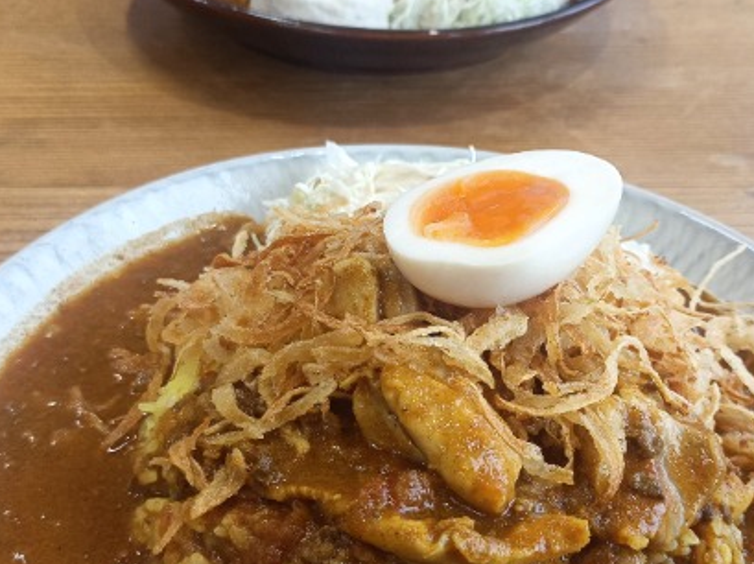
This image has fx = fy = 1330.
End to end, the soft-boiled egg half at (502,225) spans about 54 mm.
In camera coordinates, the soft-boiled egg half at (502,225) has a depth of 297 mm.
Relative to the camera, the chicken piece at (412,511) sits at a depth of 278 mm.
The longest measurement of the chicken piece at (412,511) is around 70 mm.
